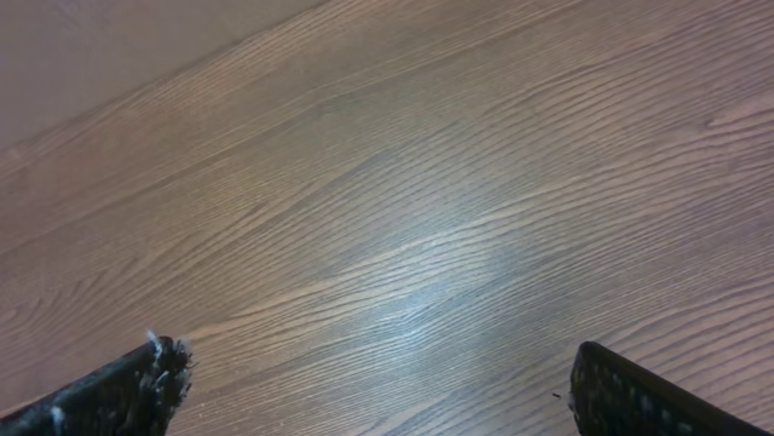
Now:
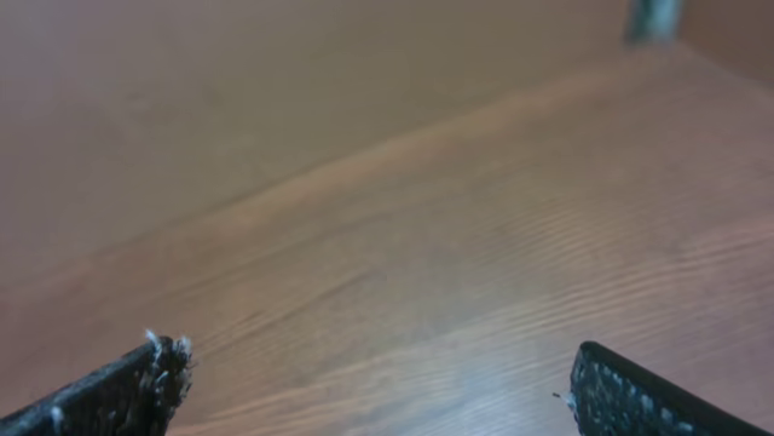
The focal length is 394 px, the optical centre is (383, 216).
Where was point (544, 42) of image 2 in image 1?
out of view
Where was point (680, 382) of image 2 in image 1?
[694, 255]
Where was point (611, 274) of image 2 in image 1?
[641, 153]
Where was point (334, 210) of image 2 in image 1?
[327, 77]
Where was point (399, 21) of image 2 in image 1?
out of view
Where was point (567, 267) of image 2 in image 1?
[597, 145]
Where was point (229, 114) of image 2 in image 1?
out of view
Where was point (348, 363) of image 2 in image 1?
[375, 254]
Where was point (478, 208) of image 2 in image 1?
[500, 76]
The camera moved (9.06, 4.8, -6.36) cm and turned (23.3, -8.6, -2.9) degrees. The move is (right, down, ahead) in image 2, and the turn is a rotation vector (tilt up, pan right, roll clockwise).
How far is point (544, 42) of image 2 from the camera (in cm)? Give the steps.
Match in image 1: out of view, so can't triangulate
Depth ≈ 64.6 cm
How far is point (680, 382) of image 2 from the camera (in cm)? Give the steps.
Match in image 1: (694, 255)
Lens distortion: small
Corrected for the turn = (694, 255) rotated by (-23.3, 8.6, 2.9) degrees = (862, 482)
Parallax in x = 862 - 680 = 182 px
Pixels from centre = 862 - 383 = 479 px
Depth = (focal length × move right - pixels from centre × move ahead) / parallax = (394 × 9.06 - 479 × (-6.36)) / 182 = (3569.64 - (-3046.44)) / 182 = 6616.08 / 182 = 36.4 cm
